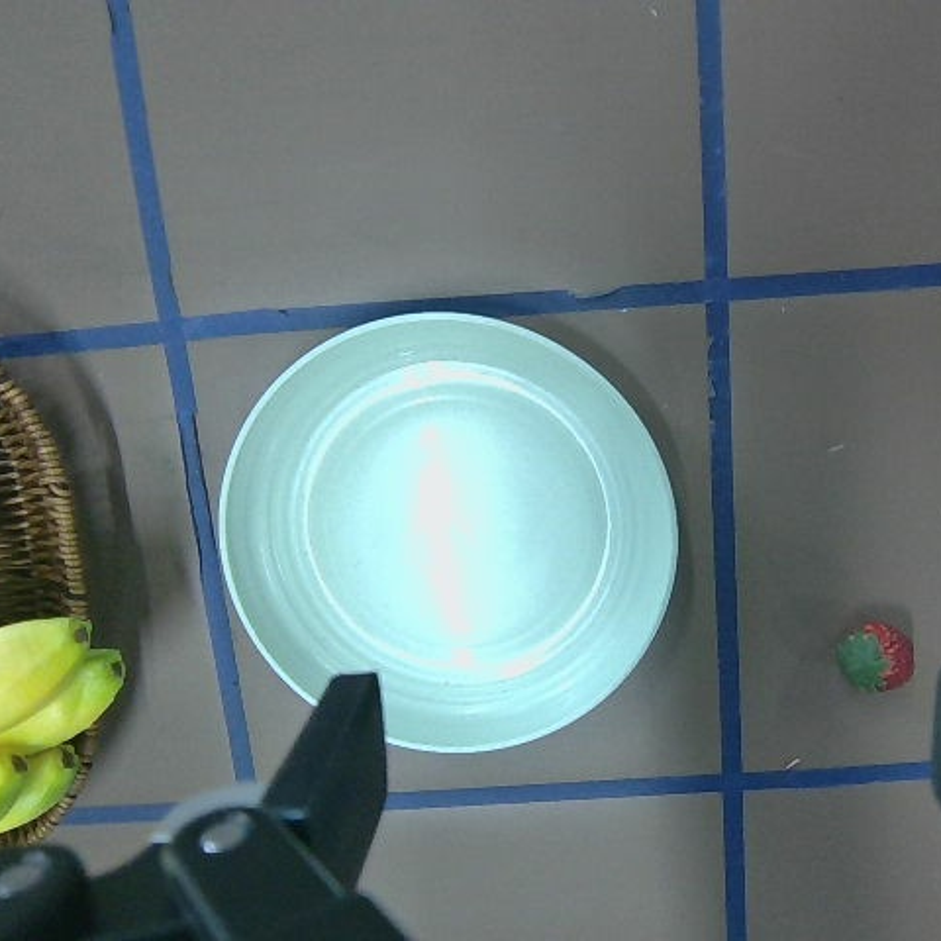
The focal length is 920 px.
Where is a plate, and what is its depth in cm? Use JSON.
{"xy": [447, 510], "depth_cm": 41.3}
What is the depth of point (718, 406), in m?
0.407
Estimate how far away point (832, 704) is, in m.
0.439
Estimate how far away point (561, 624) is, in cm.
42.2
